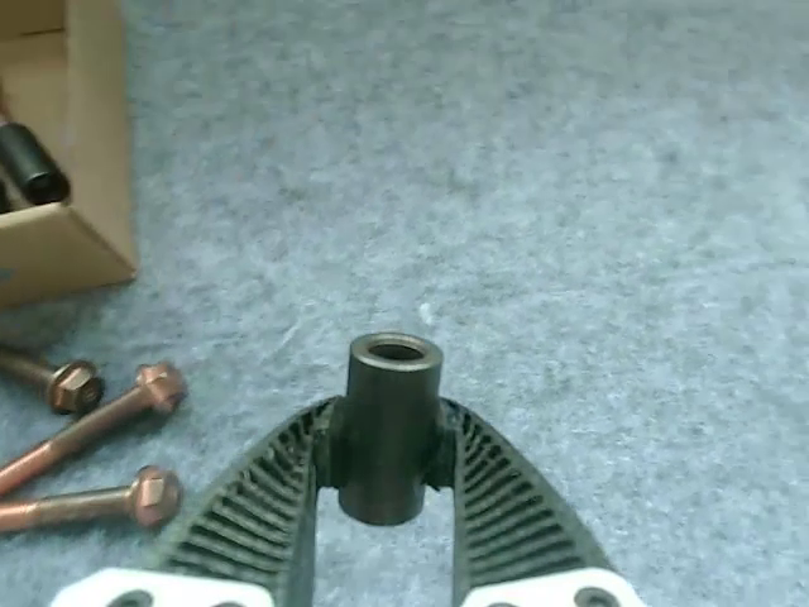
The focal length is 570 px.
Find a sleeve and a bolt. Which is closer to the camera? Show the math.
Sleeve: at (389, 424), depth ≈ 10.4 cm
Bolt: at (89, 429), depth ≈ 20.3 cm
Compare the depths: 10.4 < 20.3
Closer: sleeve
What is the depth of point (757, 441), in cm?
20.6
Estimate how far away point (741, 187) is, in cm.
24.6
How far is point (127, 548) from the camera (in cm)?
19.5
